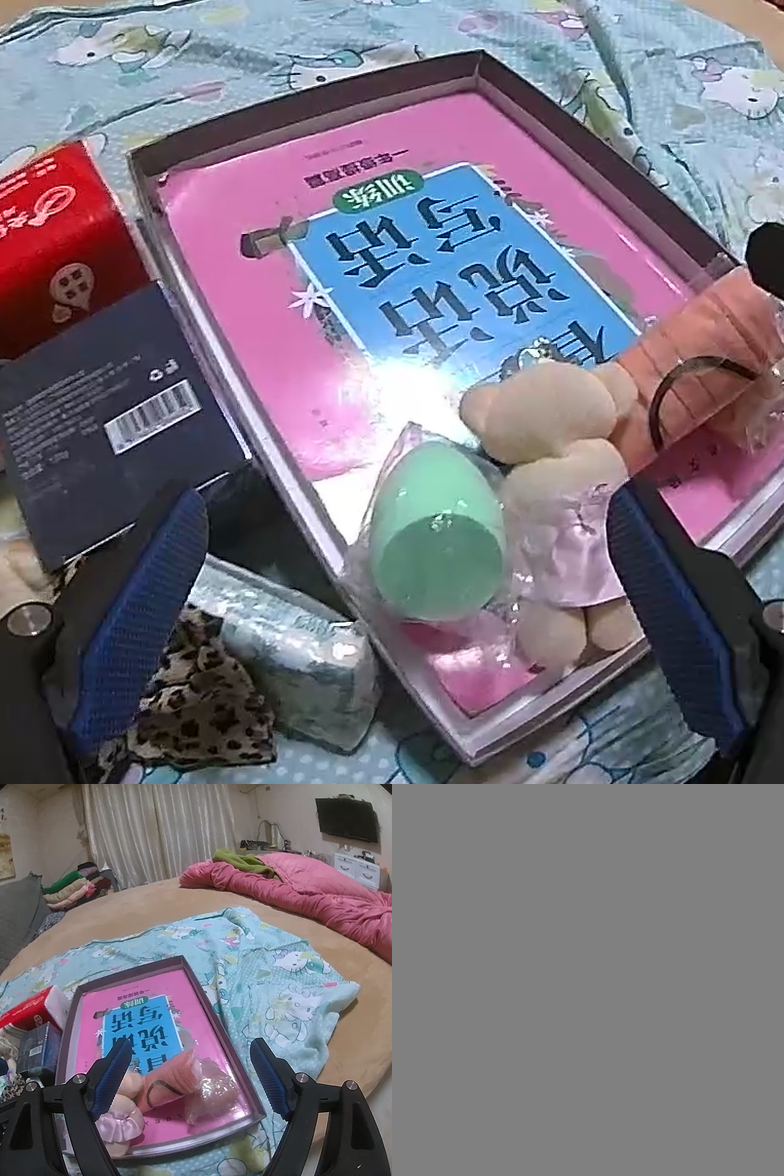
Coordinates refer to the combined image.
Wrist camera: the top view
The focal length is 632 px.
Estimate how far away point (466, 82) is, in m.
0.372
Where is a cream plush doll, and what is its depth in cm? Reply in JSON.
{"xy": [556, 426], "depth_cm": 20.0}
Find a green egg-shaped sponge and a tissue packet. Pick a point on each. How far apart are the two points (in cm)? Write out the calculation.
Green egg-shaped sponge: pixel (439, 536), depth ≈ 16.7 cm
Tissue packet: pixel (296, 640), depth ≈ 15.0 cm
Difference in the image plane ≈ 4.5 cm
Depth difference = 16.7 − 15.0 = 1.7 cm
Distance = √(difference in the image plane² + depth difference²) = √(4.5² + 1.7²) = 4.8 cm
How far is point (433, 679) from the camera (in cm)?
17.9
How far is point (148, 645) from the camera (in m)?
0.085
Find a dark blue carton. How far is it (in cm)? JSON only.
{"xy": [108, 416], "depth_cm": 17.1}
